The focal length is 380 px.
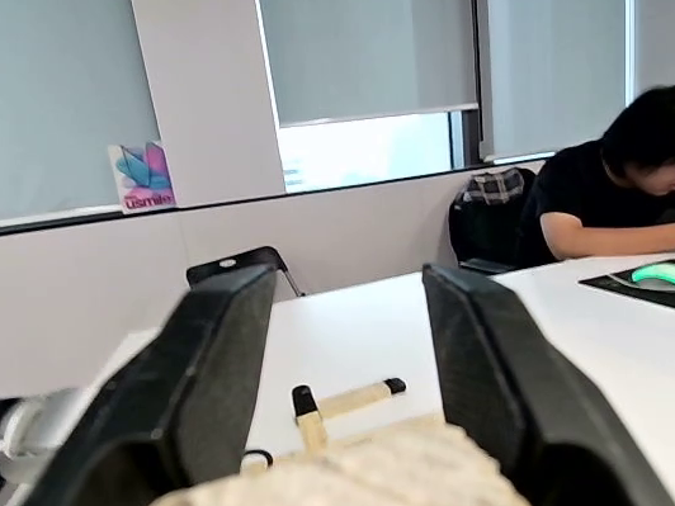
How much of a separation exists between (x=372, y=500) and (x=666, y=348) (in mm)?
538

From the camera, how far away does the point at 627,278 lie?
66.8 cm

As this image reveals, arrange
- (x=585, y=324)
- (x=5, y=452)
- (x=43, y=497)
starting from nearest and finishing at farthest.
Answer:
(x=43, y=497)
(x=5, y=452)
(x=585, y=324)

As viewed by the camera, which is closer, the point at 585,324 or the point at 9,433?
the point at 9,433

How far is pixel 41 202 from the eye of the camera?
1595 mm

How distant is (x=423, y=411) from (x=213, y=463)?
37.0 cm

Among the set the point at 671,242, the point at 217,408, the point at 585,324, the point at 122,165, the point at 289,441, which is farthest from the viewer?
the point at 122,165

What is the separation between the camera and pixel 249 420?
0.260 ft

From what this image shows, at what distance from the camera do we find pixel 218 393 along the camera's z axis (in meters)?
0.065

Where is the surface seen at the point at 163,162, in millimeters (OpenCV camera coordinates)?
(-754, -388, 1676)

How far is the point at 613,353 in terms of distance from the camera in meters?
0.444

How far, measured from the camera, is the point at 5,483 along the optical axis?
0.982 ft

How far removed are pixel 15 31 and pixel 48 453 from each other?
1875mm

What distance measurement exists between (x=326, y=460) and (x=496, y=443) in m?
0.027

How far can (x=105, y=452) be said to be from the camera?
0.163ft

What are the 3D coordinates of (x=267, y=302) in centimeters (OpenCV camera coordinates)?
(-1.7, 1.2, 9.0)

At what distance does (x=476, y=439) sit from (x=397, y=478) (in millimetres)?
20

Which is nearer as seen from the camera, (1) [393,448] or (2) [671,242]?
(1) [393,448]

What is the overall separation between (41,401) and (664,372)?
583 millimetres

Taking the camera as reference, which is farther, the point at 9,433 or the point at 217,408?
the point at 9,433

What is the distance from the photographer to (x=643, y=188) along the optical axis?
835 millimetres

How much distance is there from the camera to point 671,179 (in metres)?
0.800

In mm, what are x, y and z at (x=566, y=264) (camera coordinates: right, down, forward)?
(484, 25, 820)
